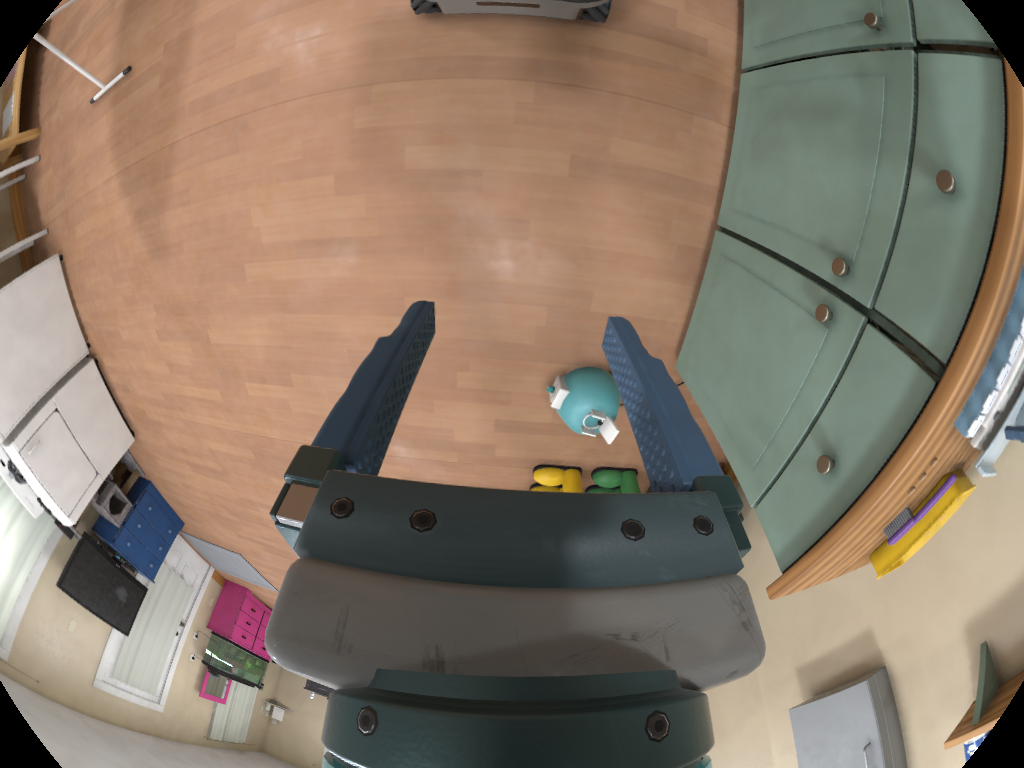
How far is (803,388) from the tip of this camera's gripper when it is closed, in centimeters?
62.2

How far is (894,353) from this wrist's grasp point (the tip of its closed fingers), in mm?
549

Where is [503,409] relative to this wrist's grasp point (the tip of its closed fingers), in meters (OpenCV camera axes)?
(-0.034, 0.119, 1.096)

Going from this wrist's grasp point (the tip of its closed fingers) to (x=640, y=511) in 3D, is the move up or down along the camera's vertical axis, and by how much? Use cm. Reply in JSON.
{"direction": "down", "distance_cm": 5.2}

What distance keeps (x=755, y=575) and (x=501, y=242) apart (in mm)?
1557

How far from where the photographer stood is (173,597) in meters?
2.087

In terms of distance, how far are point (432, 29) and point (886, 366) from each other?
1.174 metres

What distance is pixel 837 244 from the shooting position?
0.388 m

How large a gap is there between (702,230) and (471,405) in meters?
0.952

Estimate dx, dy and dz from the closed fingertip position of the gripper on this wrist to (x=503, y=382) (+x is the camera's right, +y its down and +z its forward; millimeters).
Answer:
(-33, 24, 1028)

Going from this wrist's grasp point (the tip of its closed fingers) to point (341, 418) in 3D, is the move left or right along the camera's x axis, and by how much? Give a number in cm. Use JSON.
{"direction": "left", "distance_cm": 5.1}

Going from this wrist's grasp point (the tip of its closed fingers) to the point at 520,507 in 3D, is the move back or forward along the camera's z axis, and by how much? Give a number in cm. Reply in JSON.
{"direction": "back", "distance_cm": 10.5}

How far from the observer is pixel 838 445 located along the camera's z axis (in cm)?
39.7

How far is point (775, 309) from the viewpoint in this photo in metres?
0.577

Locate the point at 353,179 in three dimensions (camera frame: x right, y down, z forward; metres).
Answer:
(-0.440, -0.567, 0.809)

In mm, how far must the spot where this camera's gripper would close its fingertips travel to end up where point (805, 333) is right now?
625

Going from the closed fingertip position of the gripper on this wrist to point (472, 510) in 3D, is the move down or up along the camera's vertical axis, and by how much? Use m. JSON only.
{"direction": "down", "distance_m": 0.051}

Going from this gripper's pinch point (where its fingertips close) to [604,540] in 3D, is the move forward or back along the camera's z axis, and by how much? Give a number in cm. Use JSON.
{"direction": "back", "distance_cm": 11.0}

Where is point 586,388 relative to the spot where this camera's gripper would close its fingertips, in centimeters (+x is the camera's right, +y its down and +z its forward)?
(22.5, 4.2, 91.7)

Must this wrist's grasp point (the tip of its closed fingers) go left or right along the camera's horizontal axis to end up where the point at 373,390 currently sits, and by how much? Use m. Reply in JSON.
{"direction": "left", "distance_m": 0.045}
